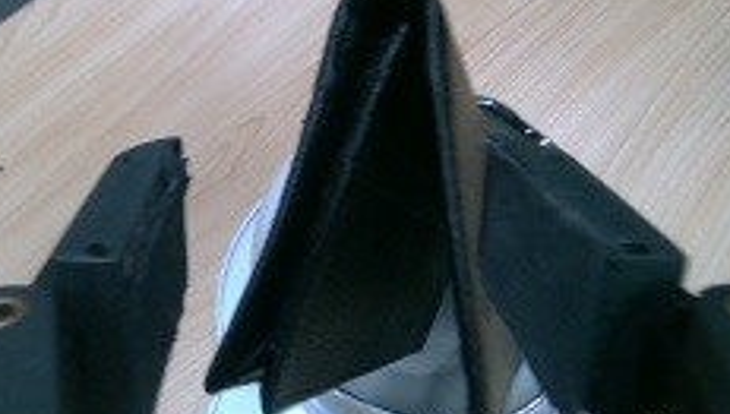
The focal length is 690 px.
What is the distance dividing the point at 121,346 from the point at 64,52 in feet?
1.27

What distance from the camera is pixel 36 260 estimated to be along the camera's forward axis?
13.68 inches

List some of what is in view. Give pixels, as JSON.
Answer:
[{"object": "wallet", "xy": [387, 200]}]

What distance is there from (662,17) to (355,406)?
30.7cm

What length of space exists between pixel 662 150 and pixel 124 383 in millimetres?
360

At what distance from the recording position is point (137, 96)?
1.286ft

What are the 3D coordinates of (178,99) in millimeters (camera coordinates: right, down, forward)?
(-110, -63, 392)

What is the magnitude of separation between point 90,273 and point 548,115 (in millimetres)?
350

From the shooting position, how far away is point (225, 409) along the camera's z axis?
31.0 centimetres

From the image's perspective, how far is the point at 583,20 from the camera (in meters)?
0.42

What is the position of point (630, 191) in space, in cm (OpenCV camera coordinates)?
(13.3, -0.9, 37.1)

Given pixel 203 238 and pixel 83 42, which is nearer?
pixel 203 238

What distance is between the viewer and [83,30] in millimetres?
412

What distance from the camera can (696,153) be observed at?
1.251 feet

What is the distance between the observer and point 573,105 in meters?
0.39

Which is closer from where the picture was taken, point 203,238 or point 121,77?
point 203,238

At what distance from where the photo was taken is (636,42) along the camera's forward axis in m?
0.41
